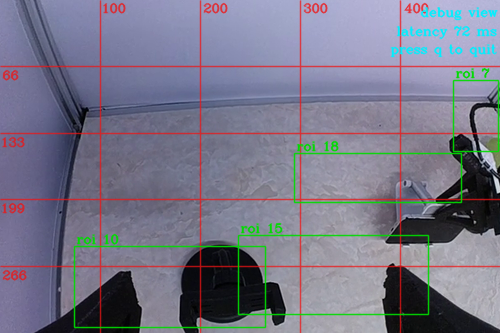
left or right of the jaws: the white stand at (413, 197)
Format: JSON {"result": "right"}
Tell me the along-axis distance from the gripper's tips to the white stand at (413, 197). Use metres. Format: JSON {"result_m": 0.279}
